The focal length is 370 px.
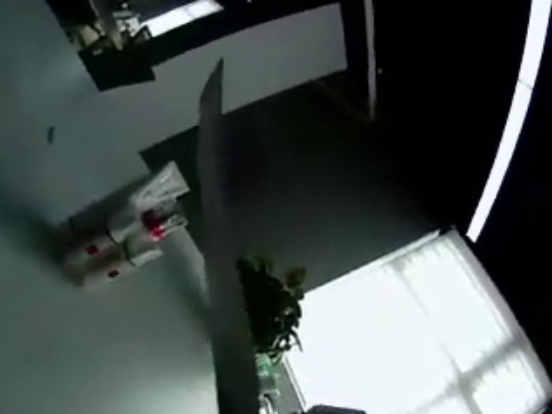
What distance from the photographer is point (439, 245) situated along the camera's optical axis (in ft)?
9.738

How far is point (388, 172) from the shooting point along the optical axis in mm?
3400

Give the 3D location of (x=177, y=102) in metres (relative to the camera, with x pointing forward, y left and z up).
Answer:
(2.924, 0.800, 0.894)

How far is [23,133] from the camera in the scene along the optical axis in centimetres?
42.4

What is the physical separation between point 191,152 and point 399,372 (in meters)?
2.650

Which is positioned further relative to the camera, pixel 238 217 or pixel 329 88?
pixel 329 88

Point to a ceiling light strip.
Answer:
(535, 34)

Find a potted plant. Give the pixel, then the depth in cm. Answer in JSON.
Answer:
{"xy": [273, 303], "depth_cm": 121.4}

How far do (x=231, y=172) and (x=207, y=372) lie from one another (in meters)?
2.770

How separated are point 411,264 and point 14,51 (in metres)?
2.965

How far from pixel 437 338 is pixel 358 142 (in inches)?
79.72

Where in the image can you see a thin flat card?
(222,299)

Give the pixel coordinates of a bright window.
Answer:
(411, 350)

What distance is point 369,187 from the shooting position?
10.834 feet

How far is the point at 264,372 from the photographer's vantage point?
4.309ft

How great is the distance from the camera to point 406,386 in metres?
2.275

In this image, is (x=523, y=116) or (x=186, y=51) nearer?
(x=523, y=116)

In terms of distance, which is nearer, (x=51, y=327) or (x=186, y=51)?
(x=51, y=327)

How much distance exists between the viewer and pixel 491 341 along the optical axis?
7.790 ft

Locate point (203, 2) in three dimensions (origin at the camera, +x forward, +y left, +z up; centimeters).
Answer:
(489.4, 99.9, 313.4)

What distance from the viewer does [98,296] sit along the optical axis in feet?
1.508
